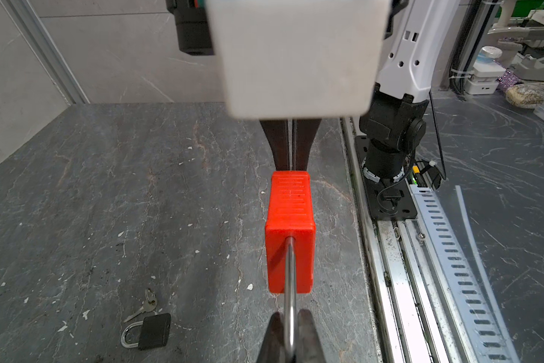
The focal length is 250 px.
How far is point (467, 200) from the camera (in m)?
0.412
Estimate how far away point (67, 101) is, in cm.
68.8
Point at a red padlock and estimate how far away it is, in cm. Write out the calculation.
Location: (289, 230)
Opposite edges: (265, 232), (315, 232)
Span in the image = 315 - 265 = 50 px
Real span ≈ 2.0 cm
Depth = focal length × real span / span in the image = 250 × 2.0 / 50 = 10.0 cm
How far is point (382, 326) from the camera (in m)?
0.297
